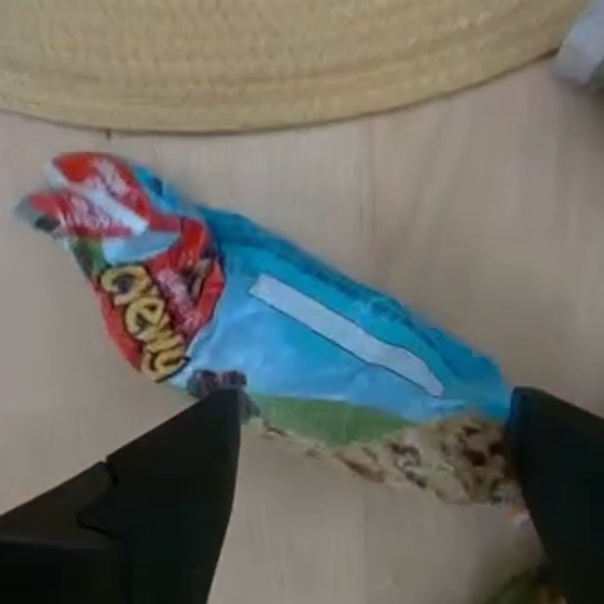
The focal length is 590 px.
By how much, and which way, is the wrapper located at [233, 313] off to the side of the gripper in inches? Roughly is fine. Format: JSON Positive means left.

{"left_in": 1}

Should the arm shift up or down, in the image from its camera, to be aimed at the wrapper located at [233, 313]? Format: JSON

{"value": "up"}

